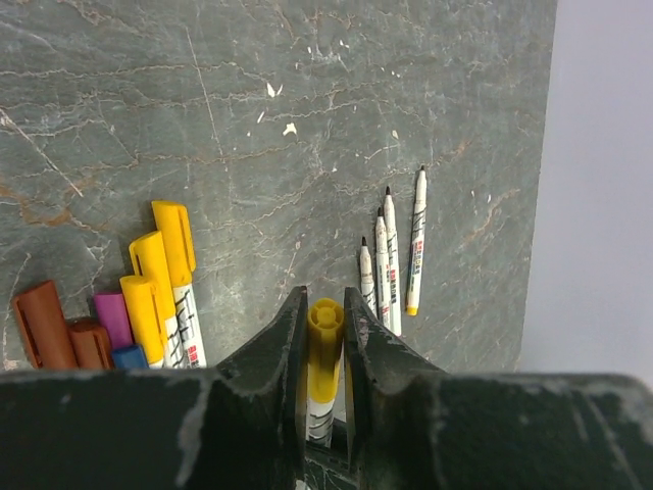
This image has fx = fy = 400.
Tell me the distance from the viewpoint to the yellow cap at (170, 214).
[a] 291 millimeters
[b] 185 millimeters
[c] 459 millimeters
[b] 185 millimeters
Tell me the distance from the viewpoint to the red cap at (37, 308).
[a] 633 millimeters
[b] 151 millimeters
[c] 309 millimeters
[b] 151 millimeters
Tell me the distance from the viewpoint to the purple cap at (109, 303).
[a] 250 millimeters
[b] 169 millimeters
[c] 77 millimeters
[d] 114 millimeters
[b] 169 millimeters
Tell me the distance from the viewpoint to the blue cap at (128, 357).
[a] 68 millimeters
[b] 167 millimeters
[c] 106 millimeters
[b] 167 millimeters
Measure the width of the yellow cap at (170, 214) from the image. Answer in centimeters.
1.3 centimeters
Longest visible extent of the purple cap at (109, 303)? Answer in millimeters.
25 millimeters
